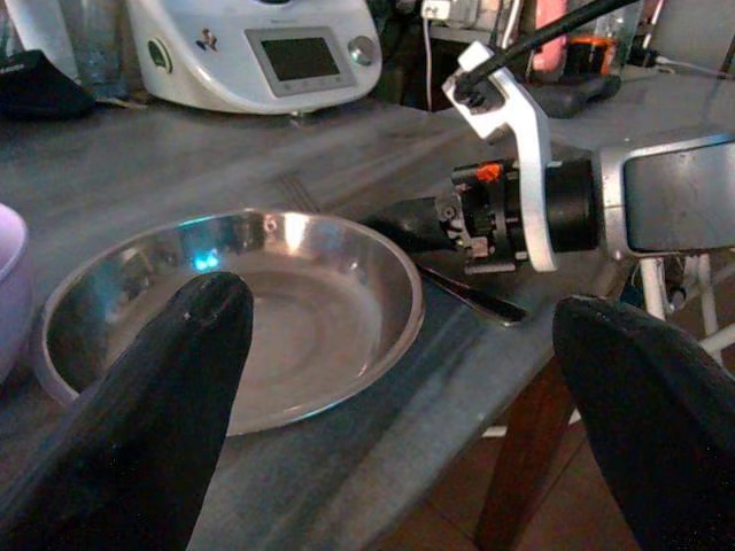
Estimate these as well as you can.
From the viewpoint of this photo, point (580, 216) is 20.7 cm away.
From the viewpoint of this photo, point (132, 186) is 37.4 cm away.
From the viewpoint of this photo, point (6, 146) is 44.4 cm away.
